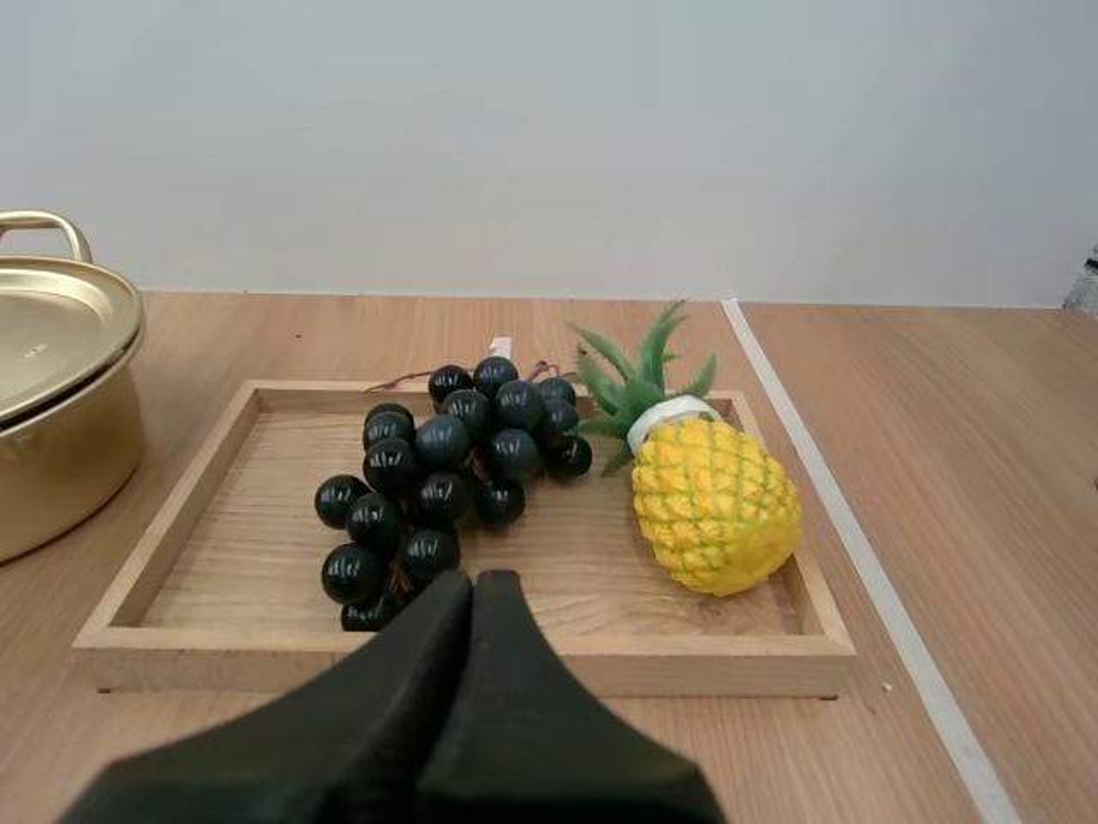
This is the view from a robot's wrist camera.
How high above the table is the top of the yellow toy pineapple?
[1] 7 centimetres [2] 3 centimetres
[1]

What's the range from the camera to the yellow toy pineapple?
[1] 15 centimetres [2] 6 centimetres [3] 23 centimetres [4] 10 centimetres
[3]

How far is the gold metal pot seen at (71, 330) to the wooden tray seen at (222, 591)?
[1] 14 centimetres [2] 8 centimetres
[1]

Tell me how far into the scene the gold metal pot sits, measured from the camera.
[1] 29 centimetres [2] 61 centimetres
[1]

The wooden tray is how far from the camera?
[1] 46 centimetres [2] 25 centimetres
[2]

